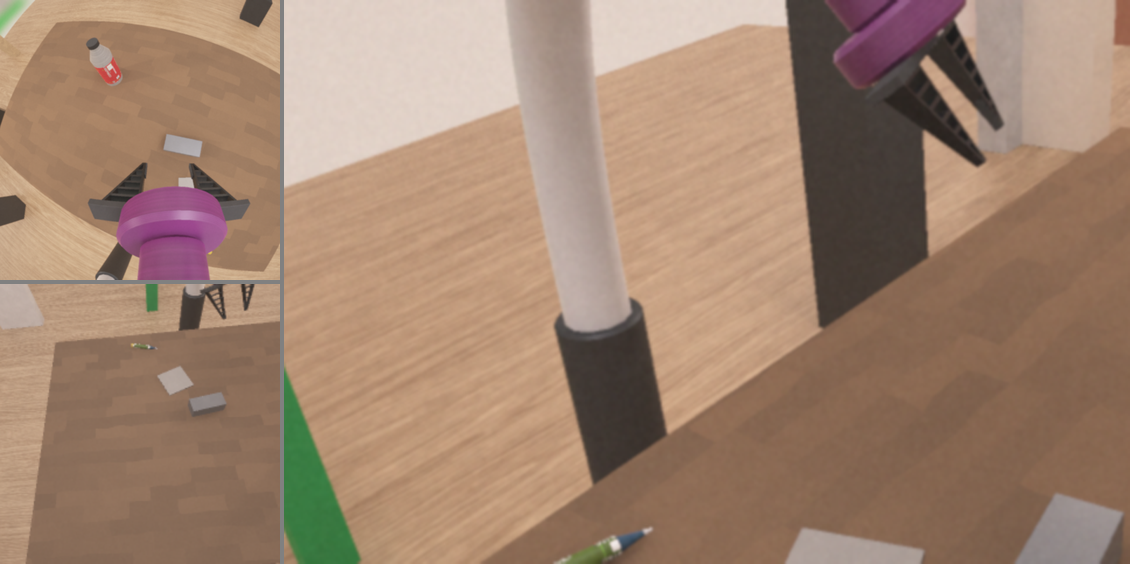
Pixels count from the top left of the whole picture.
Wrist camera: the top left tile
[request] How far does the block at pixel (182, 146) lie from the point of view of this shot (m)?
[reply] The block at pixel (182, 146) sits about 0.392 m away.
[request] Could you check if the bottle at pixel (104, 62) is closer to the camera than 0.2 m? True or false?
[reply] False
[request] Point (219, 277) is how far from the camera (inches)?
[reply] About 41.3 in from the camera.
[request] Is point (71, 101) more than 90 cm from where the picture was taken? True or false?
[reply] False
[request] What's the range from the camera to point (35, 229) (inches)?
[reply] About 57.0 in.
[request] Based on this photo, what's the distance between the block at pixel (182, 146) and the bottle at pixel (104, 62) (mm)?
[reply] 292 mm or so.
